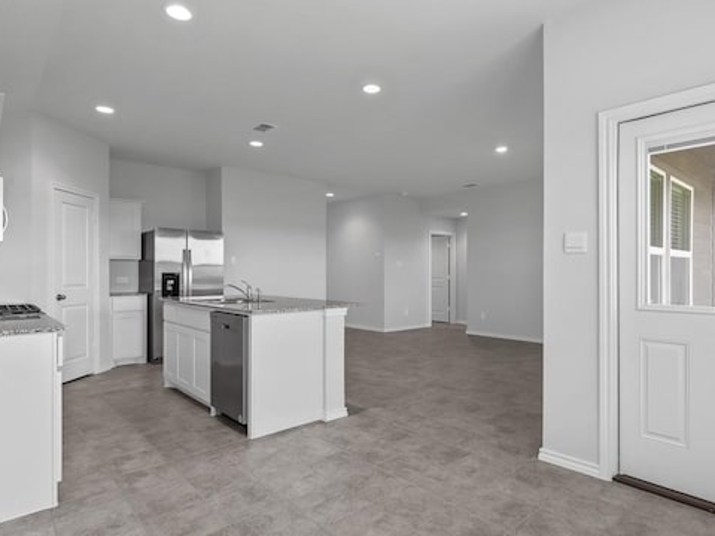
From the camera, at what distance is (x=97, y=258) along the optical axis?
5397mm

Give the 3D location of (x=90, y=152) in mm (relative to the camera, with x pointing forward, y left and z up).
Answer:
(5296, 3029, 1312)

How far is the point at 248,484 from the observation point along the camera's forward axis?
100 inches

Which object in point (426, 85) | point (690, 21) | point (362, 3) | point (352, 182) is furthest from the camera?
point (352, 182)

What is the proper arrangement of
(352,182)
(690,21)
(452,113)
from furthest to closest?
(352,182), (452,113), (690,21)

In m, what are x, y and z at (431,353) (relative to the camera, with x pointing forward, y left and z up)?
(6.60, -1.07, -1.24)

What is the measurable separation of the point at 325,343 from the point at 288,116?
231 centimetres

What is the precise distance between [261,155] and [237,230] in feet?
4.19

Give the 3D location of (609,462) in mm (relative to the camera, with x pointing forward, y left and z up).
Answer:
(2482, -1397, -1074)

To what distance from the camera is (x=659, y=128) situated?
2348 millimetres

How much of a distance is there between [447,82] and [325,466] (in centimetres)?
300

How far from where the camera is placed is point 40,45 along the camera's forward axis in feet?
10.3

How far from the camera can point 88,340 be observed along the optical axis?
5265mm

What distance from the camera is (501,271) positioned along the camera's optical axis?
810 centimetres

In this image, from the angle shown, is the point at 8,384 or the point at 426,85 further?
the point at 426,85

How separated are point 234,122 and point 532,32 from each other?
3.03 metres

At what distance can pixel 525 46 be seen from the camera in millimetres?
3047

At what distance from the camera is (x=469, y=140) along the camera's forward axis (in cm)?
532

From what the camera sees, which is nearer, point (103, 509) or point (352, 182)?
point (103, 509)

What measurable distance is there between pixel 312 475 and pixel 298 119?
3367 mm

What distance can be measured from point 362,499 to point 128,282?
5.19 metres

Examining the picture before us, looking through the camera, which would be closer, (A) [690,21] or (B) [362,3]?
(A) [690,21]

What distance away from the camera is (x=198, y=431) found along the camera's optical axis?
3.43 metres
